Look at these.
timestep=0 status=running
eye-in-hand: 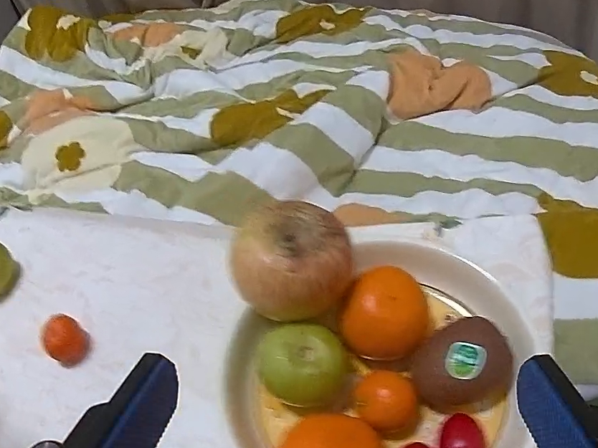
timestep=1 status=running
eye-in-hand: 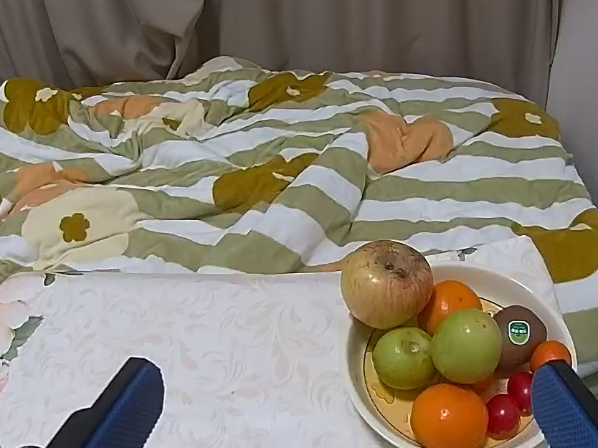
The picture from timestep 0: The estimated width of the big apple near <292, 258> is 69mm.
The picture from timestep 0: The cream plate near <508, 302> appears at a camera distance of 272mm.
